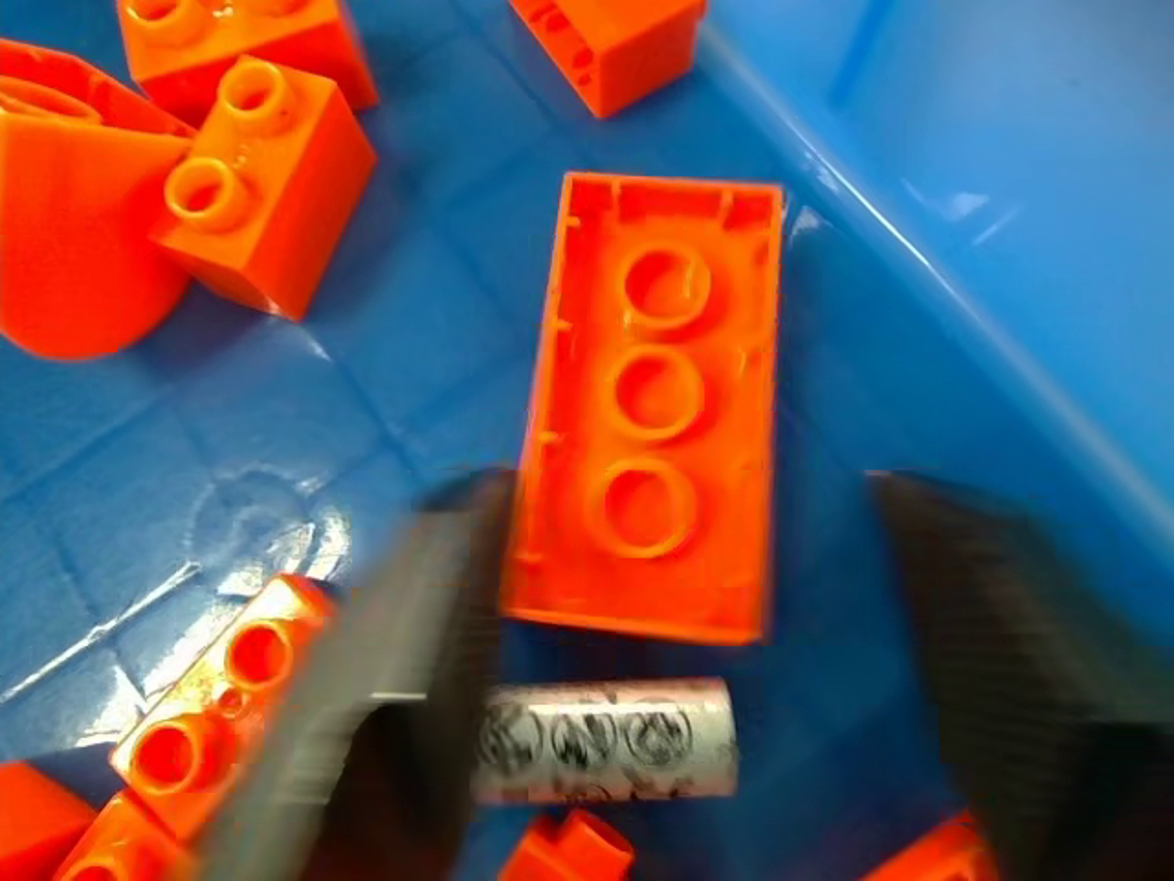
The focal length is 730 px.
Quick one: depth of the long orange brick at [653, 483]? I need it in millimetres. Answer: 95mm
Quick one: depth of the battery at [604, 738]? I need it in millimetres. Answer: 89mm
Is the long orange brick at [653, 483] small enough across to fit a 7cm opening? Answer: Yes
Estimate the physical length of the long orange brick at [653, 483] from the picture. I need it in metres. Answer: 0.064m
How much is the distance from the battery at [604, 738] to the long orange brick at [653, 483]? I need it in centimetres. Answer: 3.2cm
